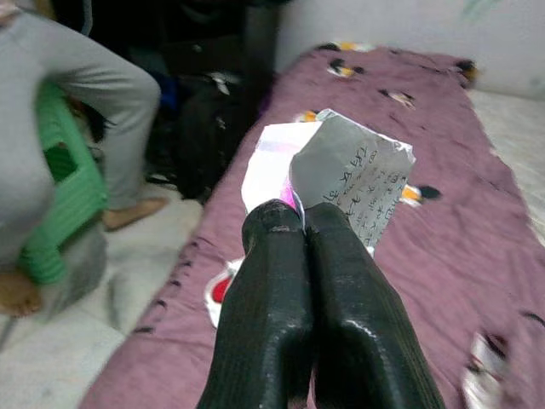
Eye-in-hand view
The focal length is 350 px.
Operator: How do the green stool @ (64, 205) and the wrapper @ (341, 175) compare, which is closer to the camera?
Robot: The wrapper sits closer.
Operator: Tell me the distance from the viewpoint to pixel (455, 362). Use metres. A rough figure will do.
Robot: About 0.41 m.
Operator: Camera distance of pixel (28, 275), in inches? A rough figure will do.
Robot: The camera is 35 in from pixel (28, 275).
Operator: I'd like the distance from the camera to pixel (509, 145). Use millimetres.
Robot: Roughly 938 mm.
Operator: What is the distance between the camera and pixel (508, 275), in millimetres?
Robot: Roughly 542 mm.
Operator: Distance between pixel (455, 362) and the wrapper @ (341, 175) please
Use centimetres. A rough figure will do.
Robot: Somewhere around 40 cm.
